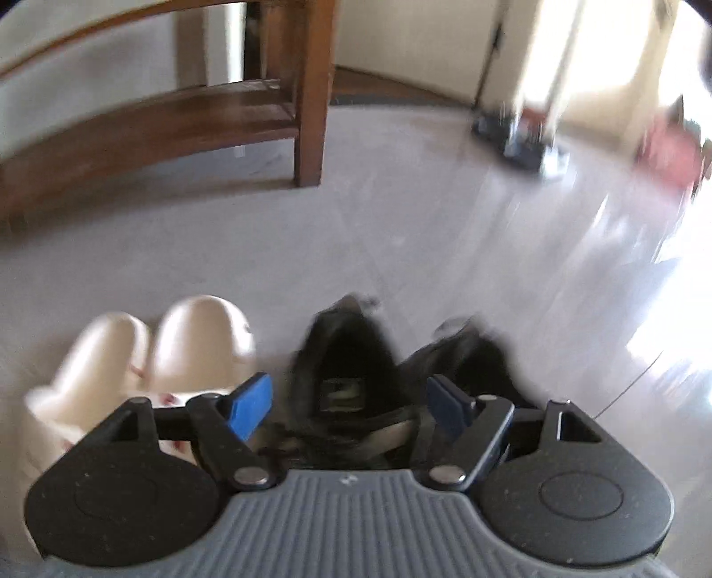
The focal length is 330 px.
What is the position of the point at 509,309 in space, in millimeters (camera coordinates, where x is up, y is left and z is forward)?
(-8, -174, 355)

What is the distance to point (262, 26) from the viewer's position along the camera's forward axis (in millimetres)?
421

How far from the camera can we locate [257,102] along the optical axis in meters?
0.418

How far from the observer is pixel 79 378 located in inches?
8.28

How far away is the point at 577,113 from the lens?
1017 millimetres

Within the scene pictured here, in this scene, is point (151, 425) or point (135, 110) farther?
point (135, 110)

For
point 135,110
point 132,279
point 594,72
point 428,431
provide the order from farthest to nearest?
point 594,72
point 135,110
point 132,279
point 428,431

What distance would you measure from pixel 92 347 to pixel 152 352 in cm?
7.0

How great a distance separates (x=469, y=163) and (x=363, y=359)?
0.513 metres

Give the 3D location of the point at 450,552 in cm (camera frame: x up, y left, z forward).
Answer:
(-3.6, -1.3, 3.6)

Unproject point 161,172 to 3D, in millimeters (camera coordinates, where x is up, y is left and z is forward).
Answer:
(214, 325, 448)

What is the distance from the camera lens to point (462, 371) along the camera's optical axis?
8.72 inches

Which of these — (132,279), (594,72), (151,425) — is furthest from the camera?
(594,72)

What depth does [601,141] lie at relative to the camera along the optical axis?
105.8 cm

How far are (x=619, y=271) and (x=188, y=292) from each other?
65.1 cm

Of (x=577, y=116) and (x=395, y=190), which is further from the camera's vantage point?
(x=577, y=116)

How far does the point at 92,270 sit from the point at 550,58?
4.092ft

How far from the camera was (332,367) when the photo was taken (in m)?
0.224

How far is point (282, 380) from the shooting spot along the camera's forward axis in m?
0.271

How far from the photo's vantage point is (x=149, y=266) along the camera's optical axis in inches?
12.96

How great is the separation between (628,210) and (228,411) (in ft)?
3.139

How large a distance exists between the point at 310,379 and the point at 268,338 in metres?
0.109
